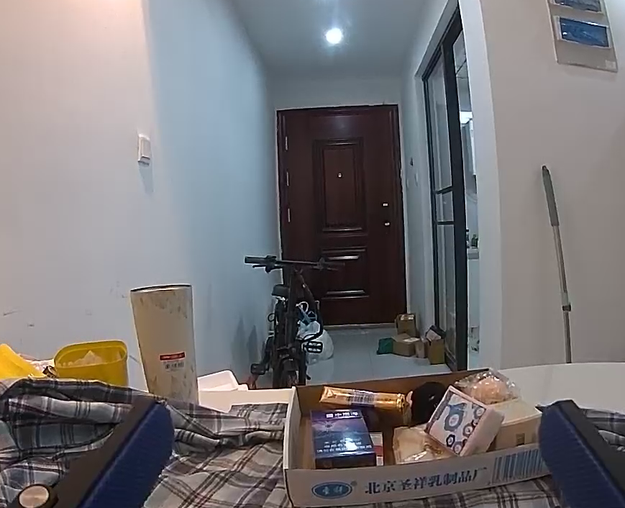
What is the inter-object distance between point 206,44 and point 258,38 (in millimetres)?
1220

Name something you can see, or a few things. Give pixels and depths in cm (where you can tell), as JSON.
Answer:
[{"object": "gold-wrapped bar", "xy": [365, 399], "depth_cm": 42.1}, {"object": "yellow tub", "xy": [91, 362]}, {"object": "tall pale cylinder", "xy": [165, 338], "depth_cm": 51.8}, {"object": "dark blue carton", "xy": [344, 437], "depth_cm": 35.5}, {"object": "white patterned packet", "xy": [462, 423], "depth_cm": 34.0}, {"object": "open cardboard box", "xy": [400, 477], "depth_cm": 31.2}]

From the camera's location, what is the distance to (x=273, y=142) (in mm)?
4104

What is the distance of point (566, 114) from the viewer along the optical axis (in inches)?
59.38

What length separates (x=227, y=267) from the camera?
246.5 centimetres

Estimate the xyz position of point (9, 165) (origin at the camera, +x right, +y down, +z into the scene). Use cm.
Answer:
(-63.3, -18.8, 74.9)

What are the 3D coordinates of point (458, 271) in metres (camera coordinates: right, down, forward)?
(0.900, 0.106, 2.632)

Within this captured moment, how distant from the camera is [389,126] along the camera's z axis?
422.7cm

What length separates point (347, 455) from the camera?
0.325 m

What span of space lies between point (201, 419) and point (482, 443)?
0.305 meters

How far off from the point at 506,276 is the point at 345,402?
1328mm

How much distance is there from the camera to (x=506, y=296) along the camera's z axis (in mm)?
1557

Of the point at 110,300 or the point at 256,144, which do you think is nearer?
the point at 110,300

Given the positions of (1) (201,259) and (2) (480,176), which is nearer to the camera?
(2) (480,176)

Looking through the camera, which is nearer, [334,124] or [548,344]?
[548,344]

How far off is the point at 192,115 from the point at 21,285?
51.46 inches

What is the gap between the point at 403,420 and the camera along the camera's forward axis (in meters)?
0.415

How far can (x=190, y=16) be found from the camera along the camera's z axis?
1768 millimetres
